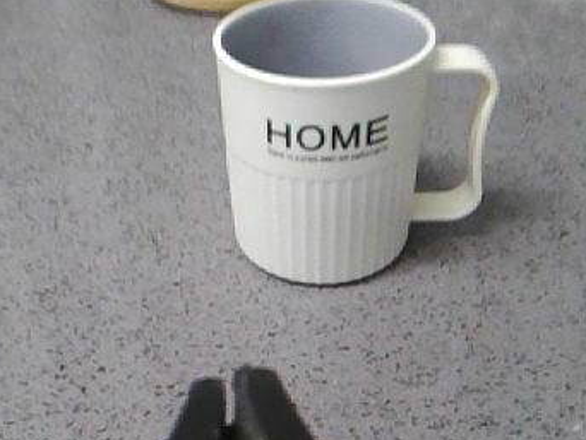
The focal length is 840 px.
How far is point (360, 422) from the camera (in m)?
0.289
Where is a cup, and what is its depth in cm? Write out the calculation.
Location: (343, 45)
Opposite edges: (226, 148), (488, 118)
Span in pixels = √((488 - 226)² + (148 - 118)²) = 264 px
Physical span ≈ 10.4 cm
Distance from the camera = focal length × physical span / span in pixels = 840 × 10.4 / 264 = 33.1 cm
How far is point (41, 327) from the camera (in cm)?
33.4
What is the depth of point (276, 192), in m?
0.321
